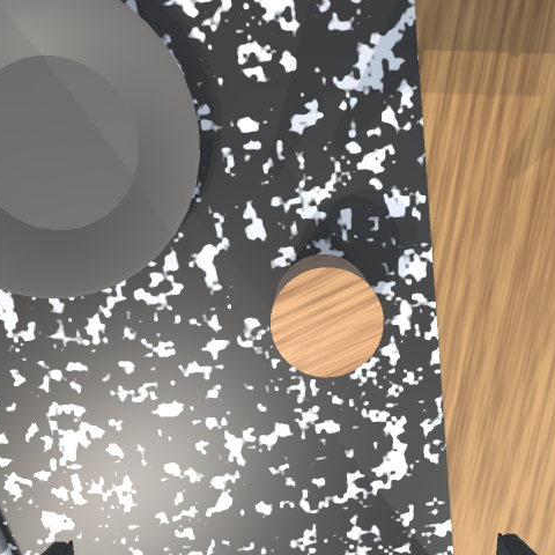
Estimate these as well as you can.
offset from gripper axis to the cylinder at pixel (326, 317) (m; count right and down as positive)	(0.018, -0.033)
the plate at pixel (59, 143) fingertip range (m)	0.224
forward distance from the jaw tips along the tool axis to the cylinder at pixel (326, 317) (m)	0.108
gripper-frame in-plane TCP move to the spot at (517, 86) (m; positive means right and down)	(0.118, -0.141)
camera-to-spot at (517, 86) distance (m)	0.265
